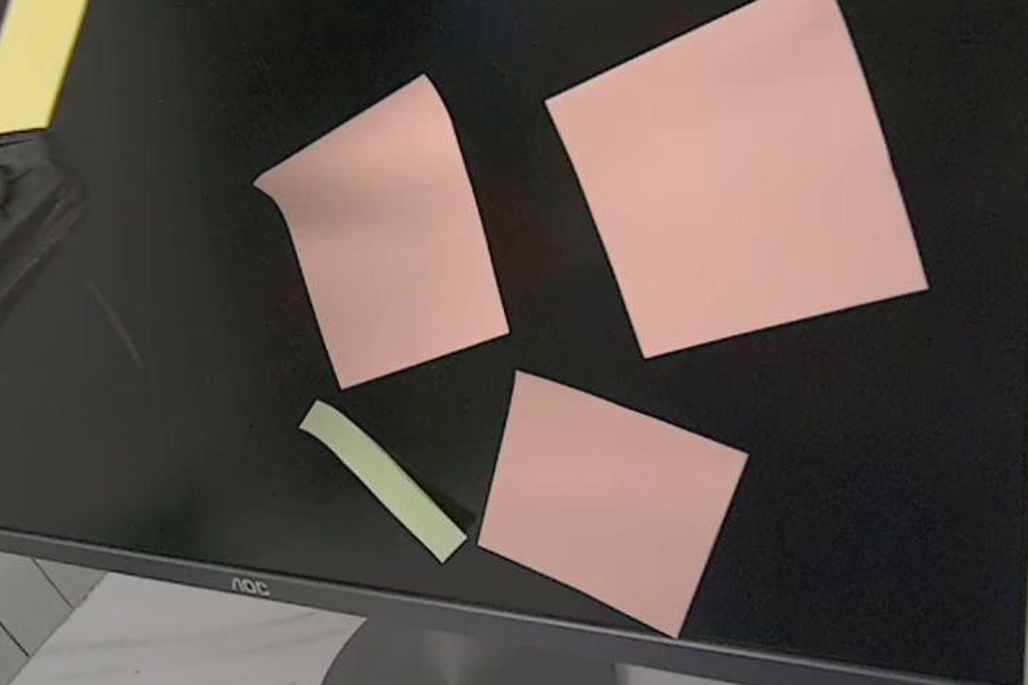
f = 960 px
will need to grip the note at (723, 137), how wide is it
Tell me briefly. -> Just about 7.8cm.
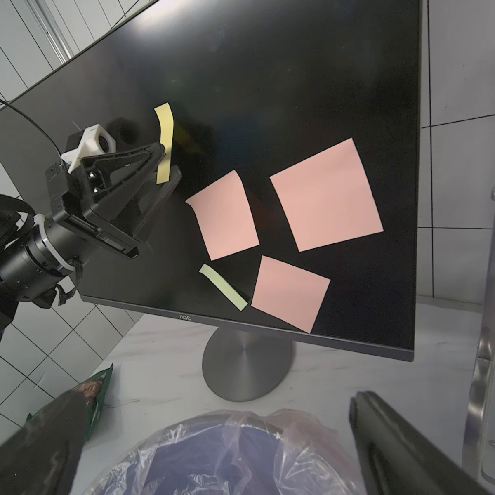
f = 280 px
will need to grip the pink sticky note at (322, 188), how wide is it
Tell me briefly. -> Just about 7.7cm.
